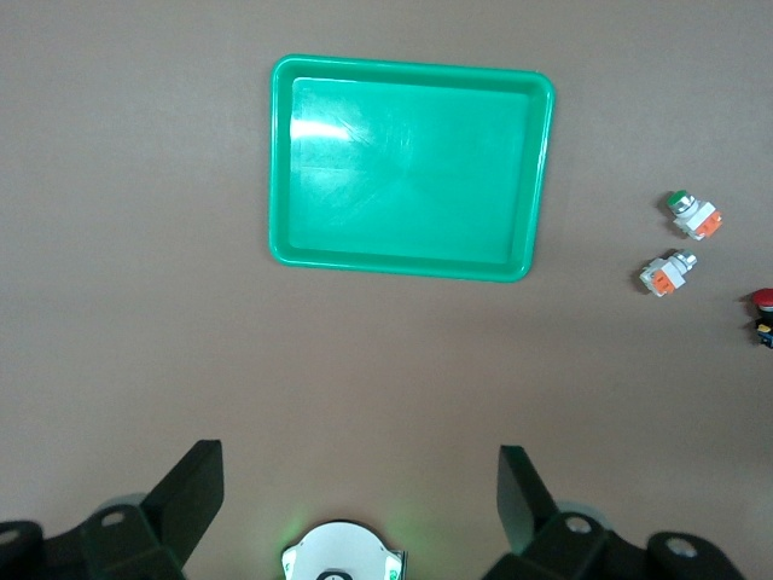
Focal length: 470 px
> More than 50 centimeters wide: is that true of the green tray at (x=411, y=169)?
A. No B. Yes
A
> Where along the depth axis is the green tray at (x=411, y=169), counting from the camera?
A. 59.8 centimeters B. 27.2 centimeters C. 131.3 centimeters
A
